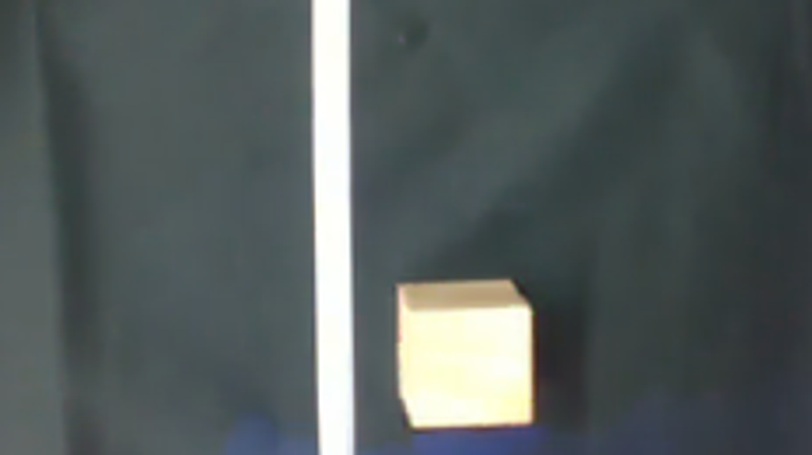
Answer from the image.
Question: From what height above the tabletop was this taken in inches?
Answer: Roughly 15.9 inches

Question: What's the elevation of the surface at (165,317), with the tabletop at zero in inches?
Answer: Roughly 0.0 inches

